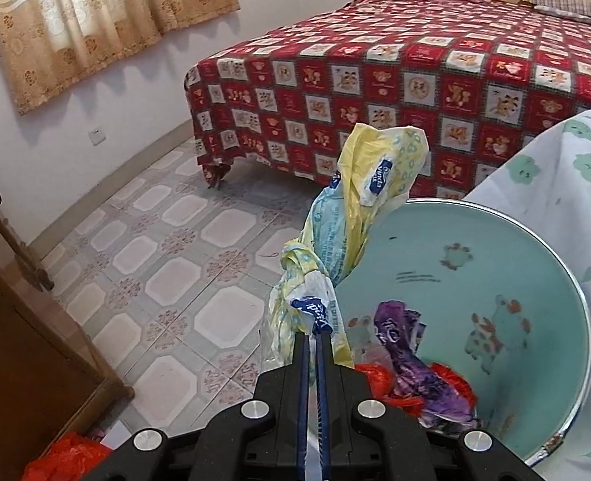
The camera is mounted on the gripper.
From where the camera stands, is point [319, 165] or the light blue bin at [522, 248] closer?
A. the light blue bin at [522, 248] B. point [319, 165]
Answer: A.
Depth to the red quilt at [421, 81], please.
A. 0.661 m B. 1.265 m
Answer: A.
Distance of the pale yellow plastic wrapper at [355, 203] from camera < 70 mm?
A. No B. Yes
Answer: A.
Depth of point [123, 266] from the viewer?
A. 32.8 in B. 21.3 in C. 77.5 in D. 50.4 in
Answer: D.
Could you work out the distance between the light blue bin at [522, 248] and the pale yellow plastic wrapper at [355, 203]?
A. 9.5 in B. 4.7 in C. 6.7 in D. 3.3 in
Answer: C.
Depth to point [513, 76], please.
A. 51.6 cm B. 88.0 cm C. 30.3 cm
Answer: A.
